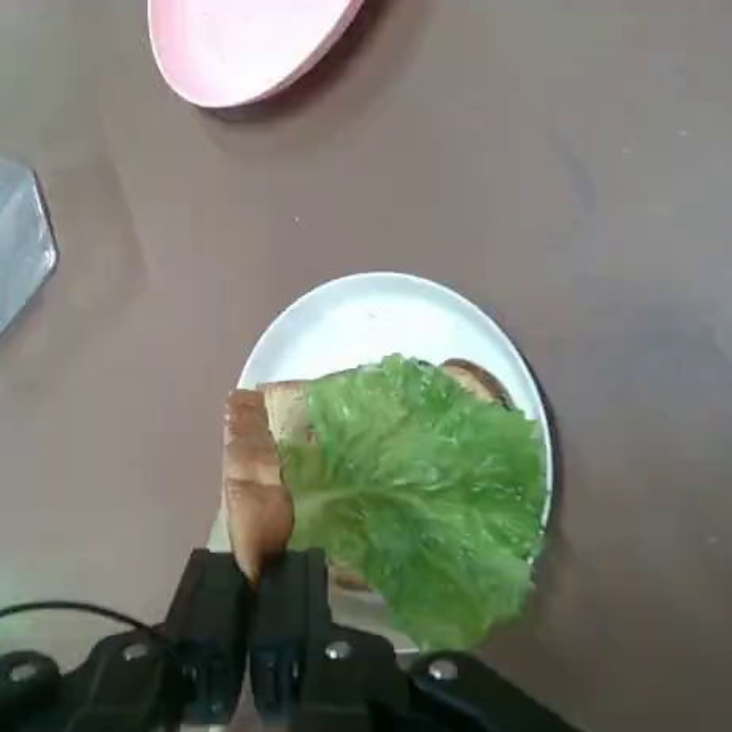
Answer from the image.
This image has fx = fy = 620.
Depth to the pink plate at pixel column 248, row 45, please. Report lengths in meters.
0.388 meters
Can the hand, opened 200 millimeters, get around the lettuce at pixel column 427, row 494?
yes
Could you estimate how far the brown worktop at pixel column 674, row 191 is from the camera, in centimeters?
24.3 centimeters
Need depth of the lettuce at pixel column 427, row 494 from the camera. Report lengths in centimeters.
25.8 centimeters
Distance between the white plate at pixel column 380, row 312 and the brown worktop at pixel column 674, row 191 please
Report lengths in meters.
0.137 meters
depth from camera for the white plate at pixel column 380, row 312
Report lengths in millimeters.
318 millimeters
